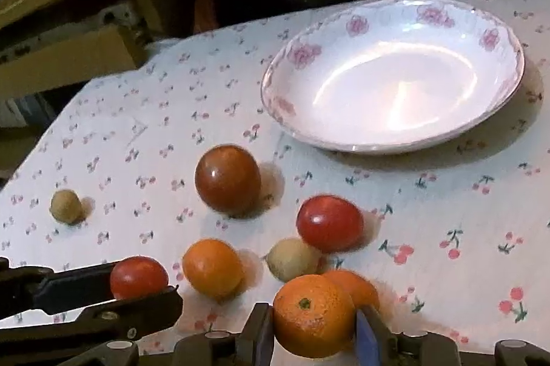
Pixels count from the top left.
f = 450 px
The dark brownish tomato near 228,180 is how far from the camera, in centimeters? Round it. 26 cm
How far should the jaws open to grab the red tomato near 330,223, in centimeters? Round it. 4 cm
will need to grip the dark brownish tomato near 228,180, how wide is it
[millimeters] 40 mm
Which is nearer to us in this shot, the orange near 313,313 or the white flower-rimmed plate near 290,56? the orange
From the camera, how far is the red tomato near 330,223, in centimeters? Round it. 23 cm
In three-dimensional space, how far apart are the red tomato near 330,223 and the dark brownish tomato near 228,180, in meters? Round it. 0.07 m
